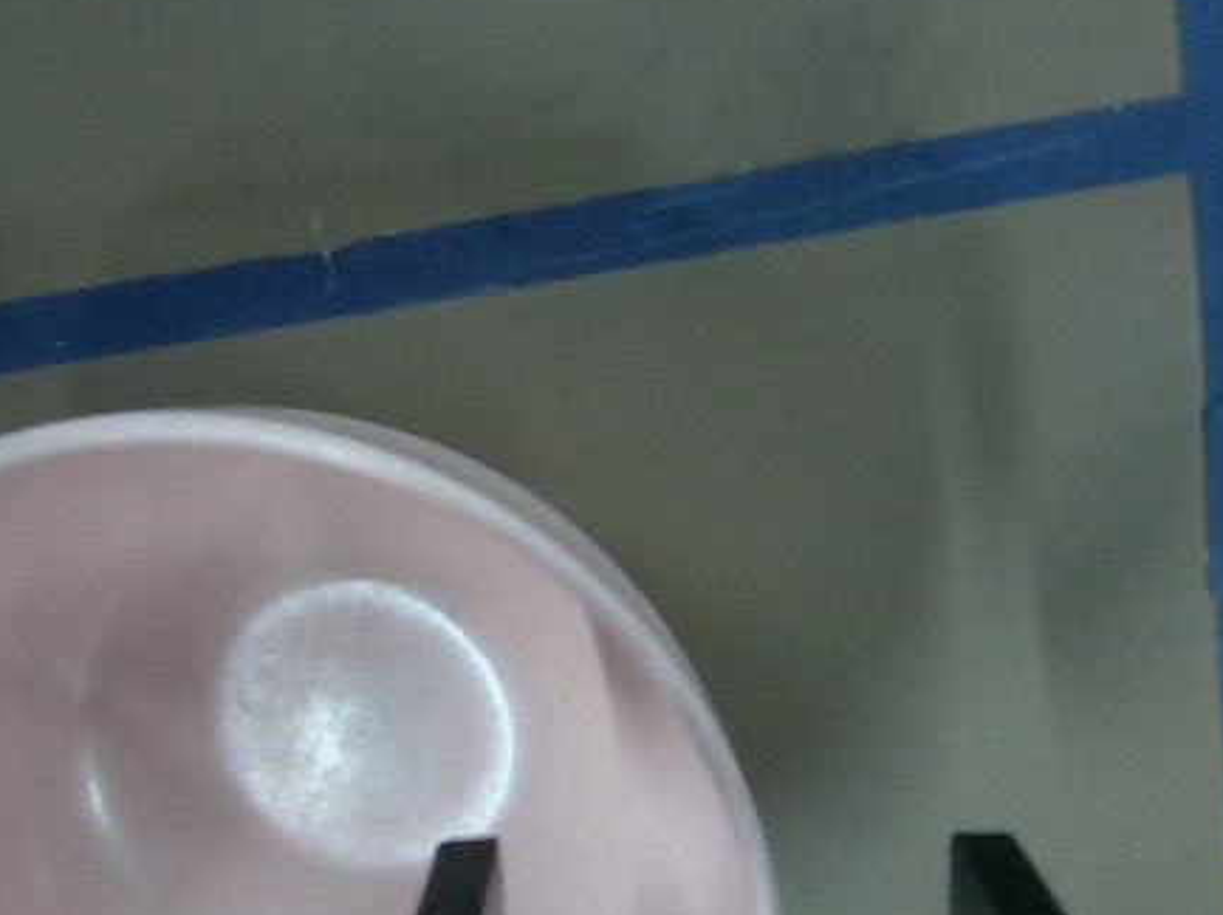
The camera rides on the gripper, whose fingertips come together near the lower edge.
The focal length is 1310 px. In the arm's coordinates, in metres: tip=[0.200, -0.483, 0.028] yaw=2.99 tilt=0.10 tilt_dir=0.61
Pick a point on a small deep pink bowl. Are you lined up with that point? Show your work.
Small deep pink bowl: pixel (108, 730)
Spot straight below the gripper: (724, 908)
Offset right in the picture ≈ -0.091 m
Offset up in the picture ≈ 0.009 m
Picture right, in the arm's axes = (cos(yaw), sin(yaw)) = (cos(2.99), sin(2.99)) = (-0.989, 0.151)
Picture up, in the arm's axes = (-sin(yaw), cos(yaw)) = (-0.151, -0.989)
Move = offset right × picture right + offset up × picture up = -0.091 × (-0.989, 0.151) + 0.009 × (-0.151, -0.989) = (0.089, -0.023) m
New position = tip + move = (0.200, -0.483) + (0.089, -0.023) = (0.289, -0.506) m
Distance to move = √(0.089² + (-0.023)²) = 0.092 m
Lined up (within 0.02 m)? 0.092 ≥ 0.02, so no
